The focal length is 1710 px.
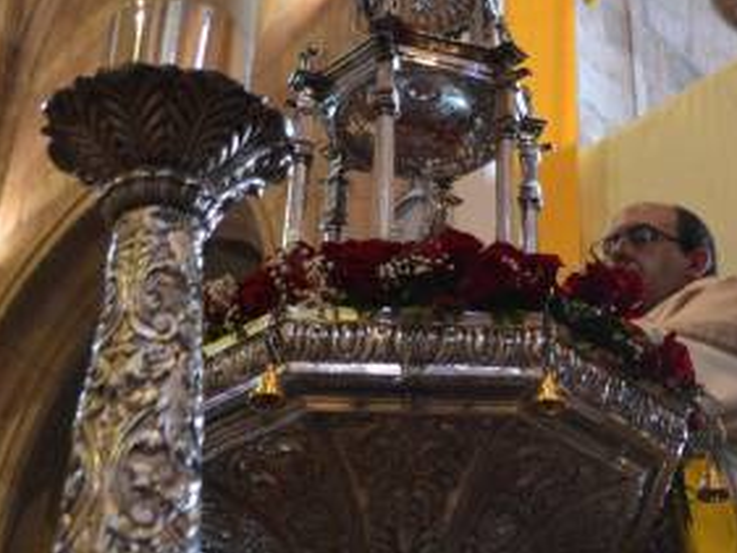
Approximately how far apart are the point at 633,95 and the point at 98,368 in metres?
5.15

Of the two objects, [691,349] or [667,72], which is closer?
[691,349]

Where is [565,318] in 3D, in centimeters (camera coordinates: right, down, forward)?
(27, 6, 233)

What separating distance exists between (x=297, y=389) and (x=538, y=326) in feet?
1.06

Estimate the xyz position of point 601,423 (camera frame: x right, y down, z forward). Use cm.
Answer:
(31, 20, 228)

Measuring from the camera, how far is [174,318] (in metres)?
1.61

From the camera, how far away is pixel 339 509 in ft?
7.73

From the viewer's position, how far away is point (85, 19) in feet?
30.2

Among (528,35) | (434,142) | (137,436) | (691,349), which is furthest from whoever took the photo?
(528,35)

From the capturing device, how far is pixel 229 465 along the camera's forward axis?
2.37 metres

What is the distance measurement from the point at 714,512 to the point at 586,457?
44 cm

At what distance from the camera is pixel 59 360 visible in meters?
8.85

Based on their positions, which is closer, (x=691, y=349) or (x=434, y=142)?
(x=691, y=349)

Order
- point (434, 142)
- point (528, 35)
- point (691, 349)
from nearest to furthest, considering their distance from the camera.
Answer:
point (691, 349)
point (434, 142)
point (528, 35)

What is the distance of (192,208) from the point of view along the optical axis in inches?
66.0

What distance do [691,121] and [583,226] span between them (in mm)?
498

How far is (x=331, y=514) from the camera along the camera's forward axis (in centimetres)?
237

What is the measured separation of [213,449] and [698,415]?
732mm

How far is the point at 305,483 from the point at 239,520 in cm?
16

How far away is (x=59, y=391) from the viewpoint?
8850mm

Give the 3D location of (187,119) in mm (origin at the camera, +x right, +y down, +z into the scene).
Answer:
(-169, -150, 1660)

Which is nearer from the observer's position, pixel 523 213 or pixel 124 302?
pixel 124 302

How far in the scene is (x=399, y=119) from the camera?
3.34 metres
